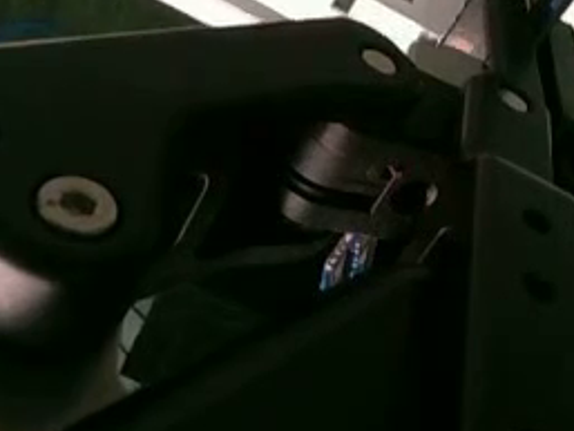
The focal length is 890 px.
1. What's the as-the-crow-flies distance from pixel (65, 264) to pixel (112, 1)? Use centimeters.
The distance is about 132.8 cm.
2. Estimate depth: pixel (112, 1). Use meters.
1.341 m.
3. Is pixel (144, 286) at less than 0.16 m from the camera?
yes
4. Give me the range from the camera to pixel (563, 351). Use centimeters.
Looks like 8.0 cm.
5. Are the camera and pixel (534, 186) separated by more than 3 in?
yes
